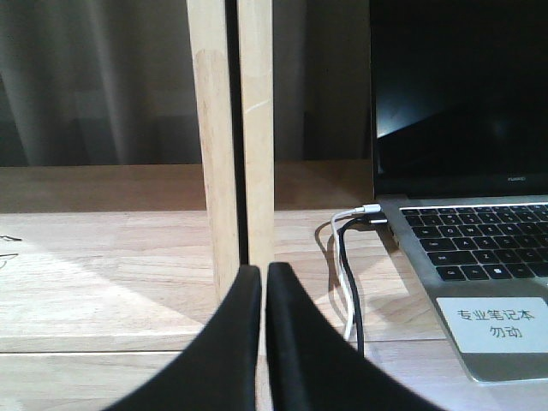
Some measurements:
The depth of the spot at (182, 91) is 25 inches.
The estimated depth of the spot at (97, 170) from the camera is 22 inches.
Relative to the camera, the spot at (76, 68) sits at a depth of 24 inches.
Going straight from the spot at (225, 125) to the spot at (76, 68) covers 19 inches.
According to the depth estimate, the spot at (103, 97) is 25 inches from the camera.
